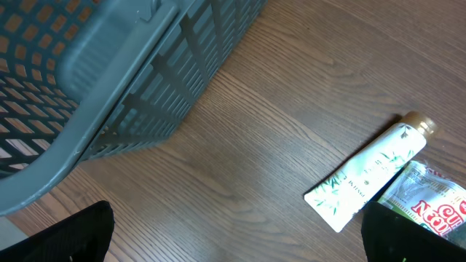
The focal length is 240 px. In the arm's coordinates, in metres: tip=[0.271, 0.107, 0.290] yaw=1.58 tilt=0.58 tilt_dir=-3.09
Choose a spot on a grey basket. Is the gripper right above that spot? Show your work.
Grey basket: at (124, 57)
Where the gripper would land: (238, 173)
Offset right in the picture ≈ -0.063 m
Offset up in the picture ≈ 0.081 m
Picture right, in the arm's axes = (cos(yaw), sin(yaw)) = (cos(1.58), sin(1.58)) = (-0.009, 1.000)
Picture up, in the arm's axes = (-sin(yaw), cos(yaw)) = (-1.000, -0.009)
Move = offset right × picture right + offset up × picture up = -0.063 × (-0.009, 1.000) + 0.081 × (-1.000, -0.009) = (-0.080, -0.064) m
Goal = tip + move = (0.271, 0.107) + (-0.080, -0.064) = (0.191, 0.043) m
Distance to move = √((-0.080)² + (-0.064)²) = 0.102 m
Lined up (within 0.02 m)? 0.102 ≥ 0.02, so no
